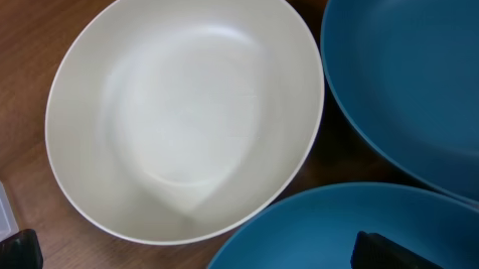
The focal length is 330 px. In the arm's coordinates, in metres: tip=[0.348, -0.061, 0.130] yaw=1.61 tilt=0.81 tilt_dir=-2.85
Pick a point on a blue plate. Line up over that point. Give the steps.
Blue plate: at (281, 267)
Spot straight below the gripper: (249, 246)
Gap right in the picture ≈ 0.017 m
Gap up in the picture ≈ -0.013 m
Picture right, in the arm's axes = (cos(yaw), sin(yaw)) = (cos(1.61), sin(1.61)) = (-0.039, 0.999)
Picture up, in the arm's axes = (-sin(yaw), cos(yaw)) = (-0.999, -0.039)
Move = gap right × picture right + gap up × picture up = 0.017 × (-0.039, 0.999) + (-0.013) × (-0.999, -0.039) = (0.012, 0.017) m
Target = tip + move = (0.348, -0.061) + (0.012, 0.017) = (0.360, -0.044) m
Distance to move = √(0.012² + 0.017²) = 0.021 m
Lined up before moving (within 0.02 m)? 0.021 ≥ 0.02, so no
